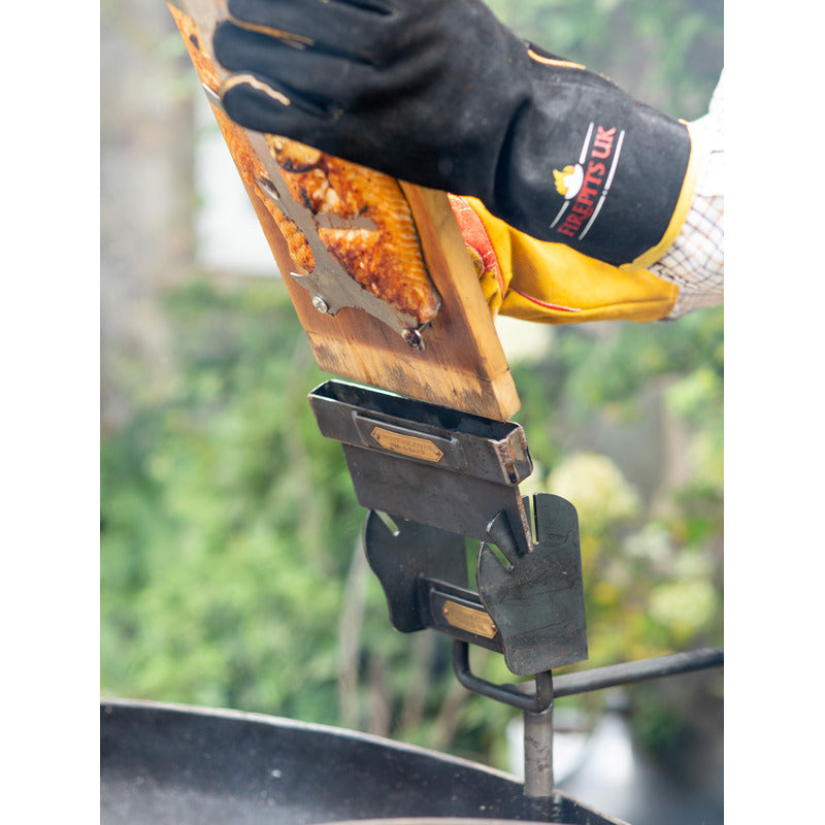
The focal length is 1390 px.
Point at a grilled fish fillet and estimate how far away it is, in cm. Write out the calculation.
Pixel: (339, 198)
Edge pixels: (169, 6), (435, 309)
Size in pixels = sqrt((435 - 169)^2 + (309 - 6)^2) = 403 px
Physical size: about 25.6 cm
Distance = focal length * physical size / size in pixels = 1390 * 25.6 / 403 = 88.3 cm
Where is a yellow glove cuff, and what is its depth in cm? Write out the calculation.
Pixel: (555, 275)
Edge pixels: (464, 240), (664, 315)
Size in pixels = sqrt((664 - 464)^2 + (315 - 240)^2) = 214 px
Physical size: about 15.8 cm
Distance = focal length * physical size / size in pixels = 1390 * 15.8 / 214 = 102.6 cm
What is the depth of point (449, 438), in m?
0.944
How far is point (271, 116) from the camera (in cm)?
81.2
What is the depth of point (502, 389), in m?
0.919
